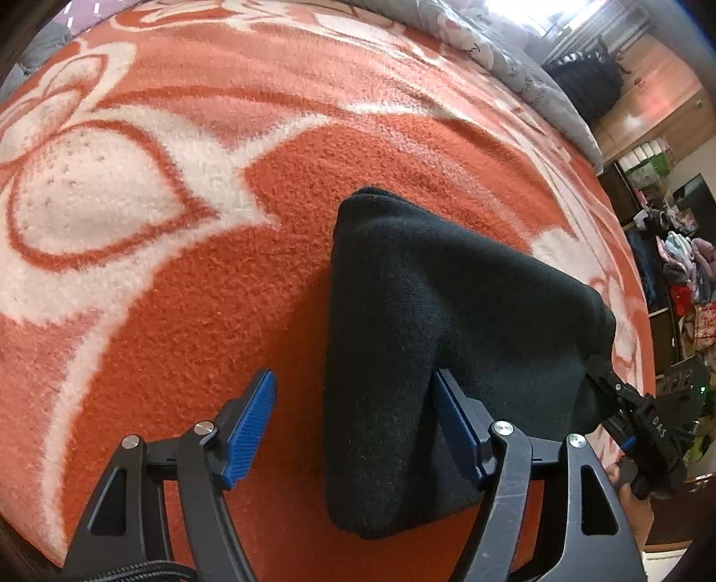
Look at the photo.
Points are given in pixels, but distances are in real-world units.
Work out how far the spot at (379,392) is from the spot at (279,423). Roughly is fine. About 2 inches apart.
Work out how far the spot at (413,268) is from the spot at (438,198). Roughly is fine. About 5 inches apart.
Work out how far the spot at (564,146) is from the spot at (372,454). Roughly is fine. About 39 inches apart.
Looking at this photo, what's the depth of the spot at (413,268)? Roughly is fine. 5 inches from the camera.
I want the one farther from the camera, the spot at (564,146) or the spot at (372,454). The spot at (564,146), I'd say.
Depth-wise, which is further back, the spot at (379,392) or the spot at (279,423)? It would be the spot at (279,423).
